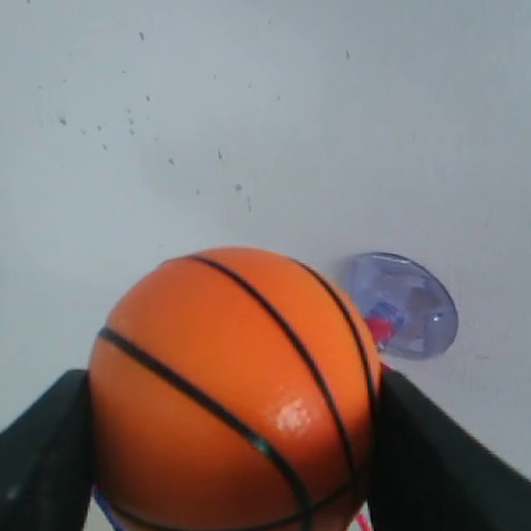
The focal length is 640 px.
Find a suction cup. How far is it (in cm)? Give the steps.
Pixel: (400, 304)
Edge pixels: (372, 252), (435, 356)
Size in pixels = √((435 - 372)² + (356 - 252)²) = 122 px
True size ≈ 4.3 cm
Distance from the camera = focal length · true size / size in pixels = 640 · 4.3 / 122 = 22.6 cm
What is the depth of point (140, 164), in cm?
26.6
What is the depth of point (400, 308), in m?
0.22
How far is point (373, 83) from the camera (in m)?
0.19
